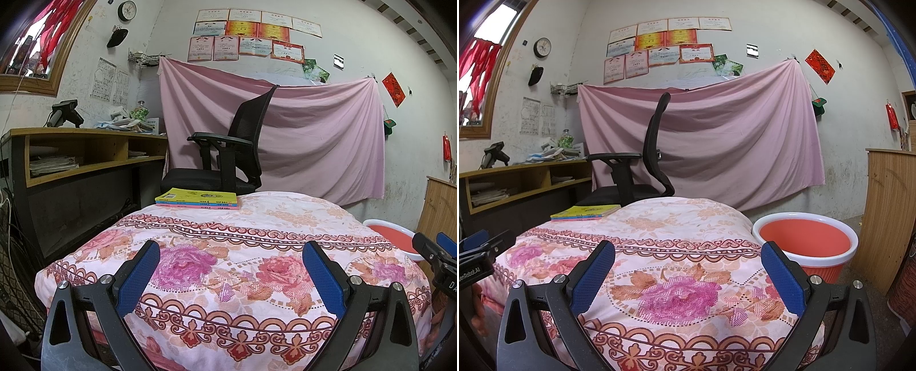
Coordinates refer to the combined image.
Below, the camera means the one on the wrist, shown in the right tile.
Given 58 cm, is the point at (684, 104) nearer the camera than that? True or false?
False.
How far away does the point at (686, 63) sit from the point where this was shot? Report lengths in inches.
45.0 in.
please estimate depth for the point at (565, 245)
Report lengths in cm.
27.0 cm.
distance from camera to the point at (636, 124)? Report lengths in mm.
1182 mm.
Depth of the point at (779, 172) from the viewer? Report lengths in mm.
1193 mm.
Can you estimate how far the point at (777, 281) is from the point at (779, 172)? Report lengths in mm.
1305 mm.
